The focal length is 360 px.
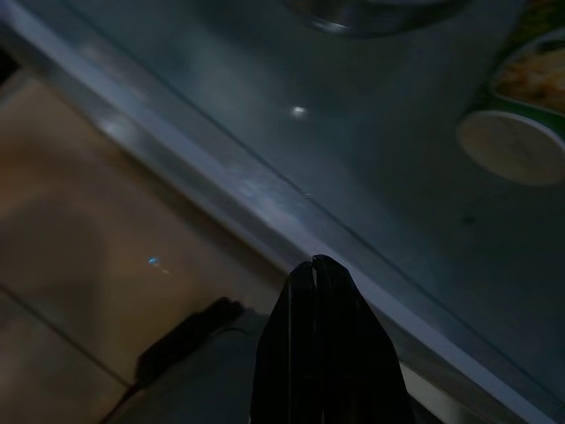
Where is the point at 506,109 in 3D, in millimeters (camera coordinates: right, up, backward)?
(108, 47, -171)

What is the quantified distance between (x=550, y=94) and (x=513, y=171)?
0.047 metres

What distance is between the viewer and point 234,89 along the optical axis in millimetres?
227

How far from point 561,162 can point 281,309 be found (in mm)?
165

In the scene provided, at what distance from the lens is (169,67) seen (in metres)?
0.221

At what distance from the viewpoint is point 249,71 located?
0.754ft

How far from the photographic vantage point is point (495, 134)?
185 millimetres

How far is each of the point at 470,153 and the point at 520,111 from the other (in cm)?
4.2

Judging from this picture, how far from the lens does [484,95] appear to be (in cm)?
18.6

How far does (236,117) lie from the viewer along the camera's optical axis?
22.2 cm

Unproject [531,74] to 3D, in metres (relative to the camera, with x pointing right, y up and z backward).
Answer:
(0.118, 0.062, -0.168)

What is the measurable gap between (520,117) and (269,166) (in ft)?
0.422

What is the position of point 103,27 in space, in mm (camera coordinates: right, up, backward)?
(-107, 107, -213)

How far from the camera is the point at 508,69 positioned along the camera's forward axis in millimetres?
179

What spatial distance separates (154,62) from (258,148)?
0.084m

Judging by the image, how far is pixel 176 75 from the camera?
0.221m

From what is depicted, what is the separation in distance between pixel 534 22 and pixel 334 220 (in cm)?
14.1

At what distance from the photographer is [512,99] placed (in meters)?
0.173
